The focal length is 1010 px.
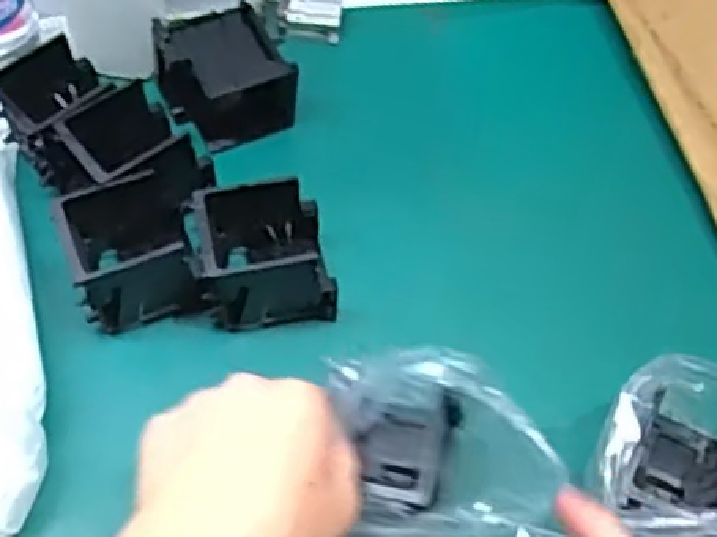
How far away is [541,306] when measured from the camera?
60.8 centimetres

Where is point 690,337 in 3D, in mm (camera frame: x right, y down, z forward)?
(187, 39, 592)

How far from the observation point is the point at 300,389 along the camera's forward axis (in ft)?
1.391

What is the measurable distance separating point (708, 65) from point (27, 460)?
19.09 inches

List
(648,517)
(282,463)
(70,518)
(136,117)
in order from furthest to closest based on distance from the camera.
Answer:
1. (136,117)
2. (70,518)
3. (648,517)
4. (282,463)

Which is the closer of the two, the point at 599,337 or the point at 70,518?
the point at 70,518

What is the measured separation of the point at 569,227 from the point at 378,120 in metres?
0.140

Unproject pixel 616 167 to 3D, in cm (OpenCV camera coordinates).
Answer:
(16.1, -6.3, 65.0)

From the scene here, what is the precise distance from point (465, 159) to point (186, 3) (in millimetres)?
210

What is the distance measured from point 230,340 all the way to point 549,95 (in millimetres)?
273

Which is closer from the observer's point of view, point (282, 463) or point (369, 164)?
point (282, 463)

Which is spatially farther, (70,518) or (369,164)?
(369,164)

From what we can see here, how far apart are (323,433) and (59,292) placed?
0.222 meters

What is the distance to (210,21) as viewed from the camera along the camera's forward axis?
0.618 meters

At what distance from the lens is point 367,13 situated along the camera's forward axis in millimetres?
693

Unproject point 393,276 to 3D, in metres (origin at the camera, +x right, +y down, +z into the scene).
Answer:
(0.021, 0.005, 0.614)

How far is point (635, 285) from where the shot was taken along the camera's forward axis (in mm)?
611

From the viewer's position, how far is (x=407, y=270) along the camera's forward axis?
2.022 ft

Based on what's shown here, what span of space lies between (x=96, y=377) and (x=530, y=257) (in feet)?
0.882

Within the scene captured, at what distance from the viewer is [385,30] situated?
27.31 inches

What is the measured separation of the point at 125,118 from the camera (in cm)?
57.8

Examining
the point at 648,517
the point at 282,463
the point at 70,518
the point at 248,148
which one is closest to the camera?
the point at 282,463

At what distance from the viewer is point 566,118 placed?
2.197 ft
